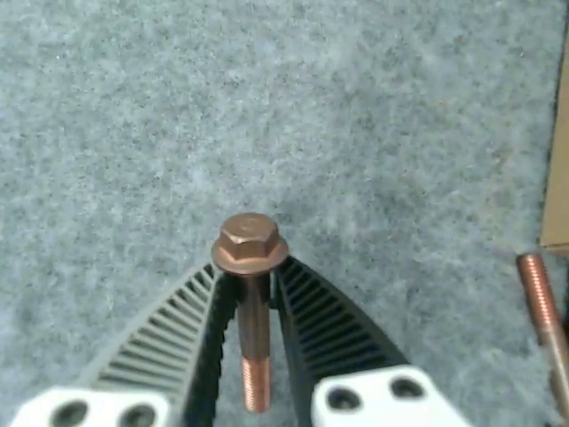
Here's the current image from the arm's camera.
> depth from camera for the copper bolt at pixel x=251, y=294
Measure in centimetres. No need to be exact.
12 cm.
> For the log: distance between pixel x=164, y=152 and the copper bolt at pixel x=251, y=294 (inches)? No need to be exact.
3 in.
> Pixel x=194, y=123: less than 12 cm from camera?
No.
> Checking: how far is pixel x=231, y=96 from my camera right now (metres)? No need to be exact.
0.16 m.
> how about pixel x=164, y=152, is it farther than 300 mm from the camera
No.
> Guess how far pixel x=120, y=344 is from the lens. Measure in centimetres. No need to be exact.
9 cm.
